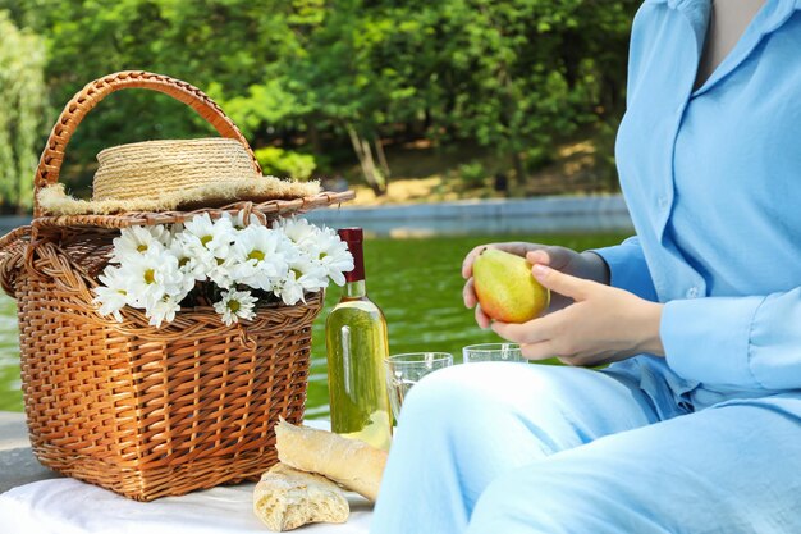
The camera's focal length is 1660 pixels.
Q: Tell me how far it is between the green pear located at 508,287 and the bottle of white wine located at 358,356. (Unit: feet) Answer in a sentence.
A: distance from the green pear located at 508,287 to the bottle of white wine located at 358,356 is roughly 1.6 ft
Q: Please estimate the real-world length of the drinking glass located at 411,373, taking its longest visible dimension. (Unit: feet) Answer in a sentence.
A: The maximum extent of the drinking glass located at 411,373 is roughly 0.3 ft.
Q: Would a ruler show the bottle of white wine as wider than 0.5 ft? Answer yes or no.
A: no
